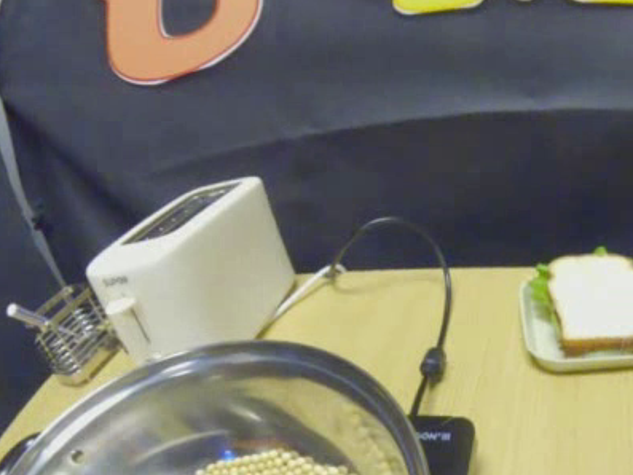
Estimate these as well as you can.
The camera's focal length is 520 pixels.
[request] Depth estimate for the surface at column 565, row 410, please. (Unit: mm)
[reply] 339 millimeters
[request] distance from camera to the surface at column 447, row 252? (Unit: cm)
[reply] 71.4 centimeters
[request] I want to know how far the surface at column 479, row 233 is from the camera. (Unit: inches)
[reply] 27.0 inches
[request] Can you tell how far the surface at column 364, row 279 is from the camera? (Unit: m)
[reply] 0.635 meters
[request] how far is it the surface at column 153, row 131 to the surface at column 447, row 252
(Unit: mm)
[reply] 489 millimeters
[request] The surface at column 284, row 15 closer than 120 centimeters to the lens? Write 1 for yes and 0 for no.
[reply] 1
